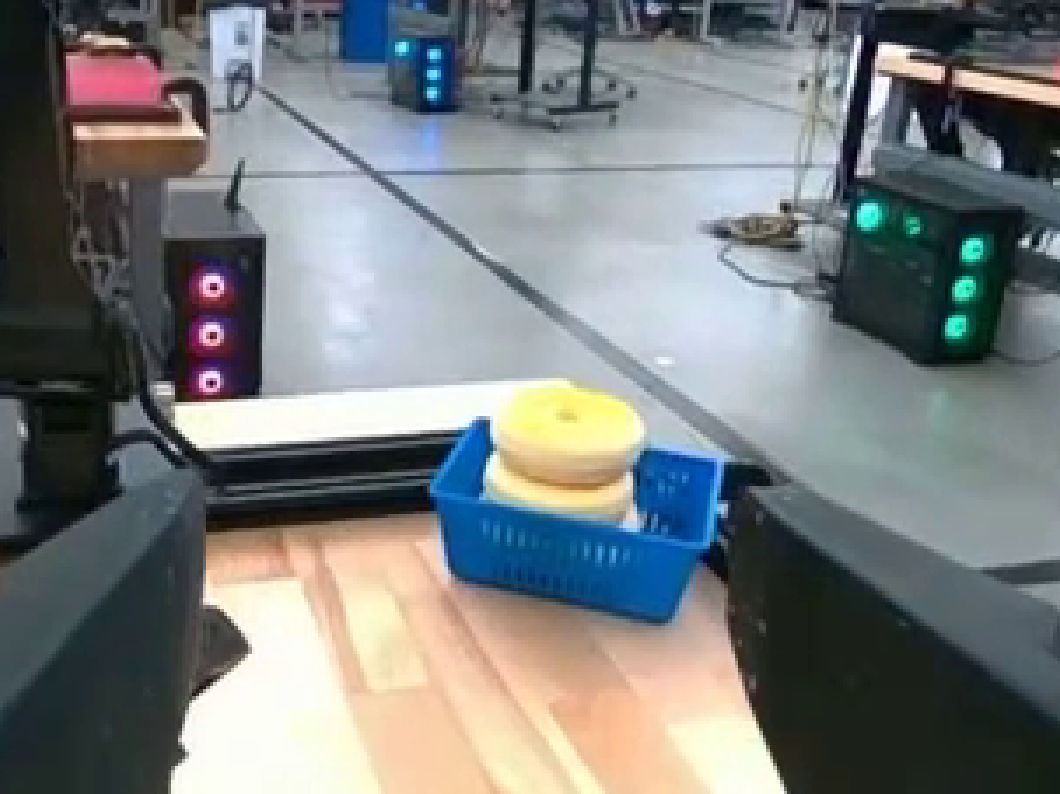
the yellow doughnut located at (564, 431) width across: 82 mm.
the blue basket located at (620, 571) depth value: 608 mm.
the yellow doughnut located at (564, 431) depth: 621 mm.
